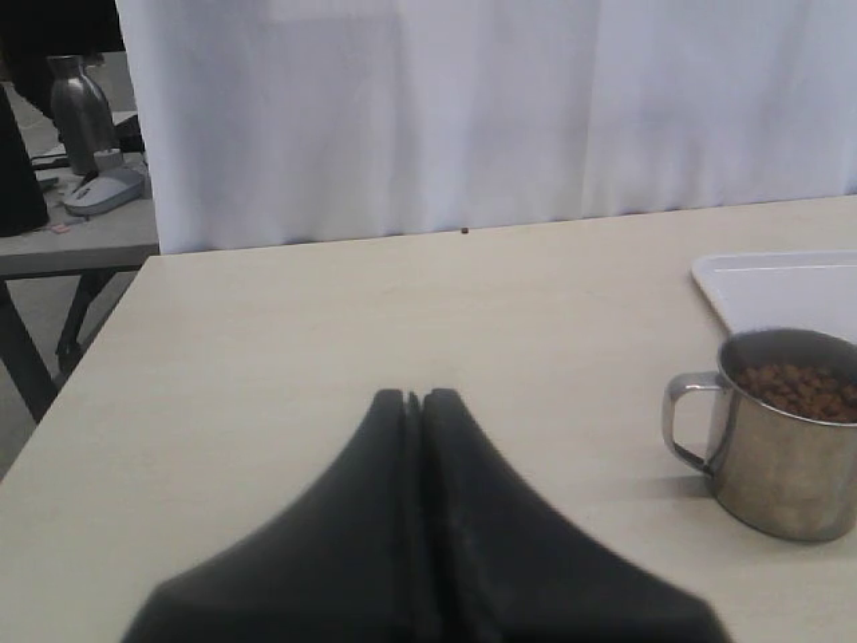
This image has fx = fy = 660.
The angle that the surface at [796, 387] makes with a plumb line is 86 deg.
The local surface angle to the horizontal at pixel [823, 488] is 87 deg.
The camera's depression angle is 32 deg.
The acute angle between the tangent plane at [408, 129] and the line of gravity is 4 deg.
